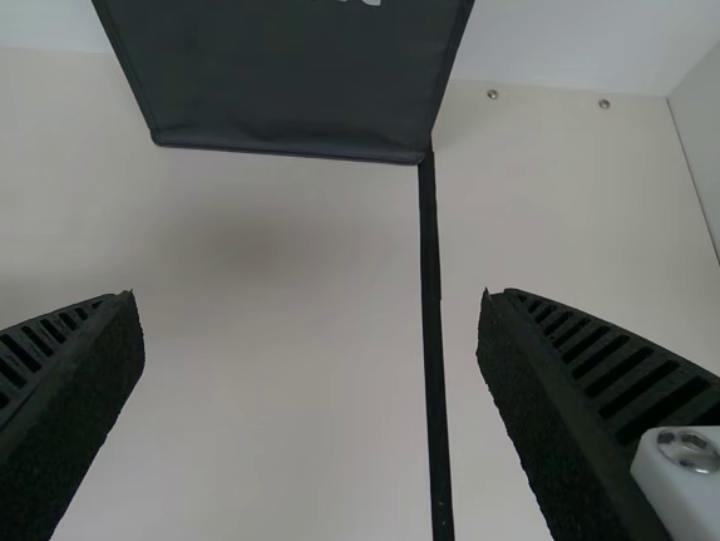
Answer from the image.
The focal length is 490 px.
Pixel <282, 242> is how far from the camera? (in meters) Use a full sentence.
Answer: The camera sees pixel <282, 242> at a depth of 0.486 m.
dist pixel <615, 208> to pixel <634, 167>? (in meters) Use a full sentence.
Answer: Measured in 3D, the distance from pixel <615, 208> to pixel <634, 167> is 0.069 m.
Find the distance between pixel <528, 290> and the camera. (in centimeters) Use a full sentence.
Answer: Pixel <528, 290> is at a depth of 49.1 cm.
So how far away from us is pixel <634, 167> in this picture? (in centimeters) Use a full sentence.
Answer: The camera sees pixel <634, 167> at a depth of 57.0 cm.
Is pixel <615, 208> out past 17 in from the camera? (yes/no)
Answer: Yes
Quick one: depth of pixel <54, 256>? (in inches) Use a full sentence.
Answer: The camera is separated from pixel <54, 256> by 18.0 in.
